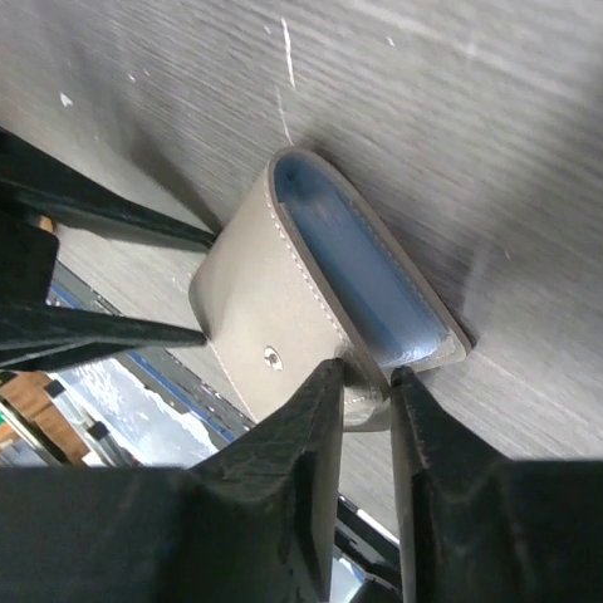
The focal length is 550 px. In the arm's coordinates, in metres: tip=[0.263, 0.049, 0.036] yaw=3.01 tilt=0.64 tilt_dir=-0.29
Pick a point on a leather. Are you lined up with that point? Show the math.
Leather: pixel (266, 307)
Going straight down, the gripper lands at: (425, 310)
Gap right in the picture ~ -0.039 m
Gap up in the picture ~ 0.002 m
Picture right, in the arm's axes = (cos(yaw), sin(yaw)) = (cos(3.01), sin(3.01)) = (-0.991, 0.131)
Picture up, in the arm's axes = (-sin(yaw), cos(yaw)) = (-0.131, -0.991)
Move = gap right * picture right + gap up * picture up = -0.039 * (-0.991, 0.131) + 0.002 * (-0.131, -0.991) = (0.038, -0.007) m
Goal = tip + move = (0.263, 0.049) + (0.038, -0.007) = (0.301, 0.042) m
Length of the move = sqrt(0.038**2 + (-0.007)**2) = 0.039 m
Lined up (within 0.02 m)? 0.039 >= 0.02, so no
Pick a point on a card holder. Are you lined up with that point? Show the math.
Card holder: pixel (310, 292)
Going straight down, the gripper lands at: (425, 310)
Gap right in the picture ~ -0.018 m
Gap up in the picture ~ 0.021 m
Picture right, in the arm's axes = (cos(yaw), sin(yaw)) = (cos(3.01), sin(3.01)) = (-0.991, 0.131)
Picture up, in the arm's axes = (-sin(yaw), cos(yaw)) = (-0.131, -0.991)
Move = gap right * picture right + gap up * picture up = -0.018 * (-0.991, 0.131) + 0.021 * (-0.131, -0.991) = (0.015, -0.023) m
Goal = tip + move = (0.263, 0.049) + (0.015, -0.023) = (0.278, 0.026) m
Length of the move = sqrt(0.015**2 + (-0.023)**2) = 0.027 m
Lined up (within 0.02 m)? 0.027 >= 0.02, so no
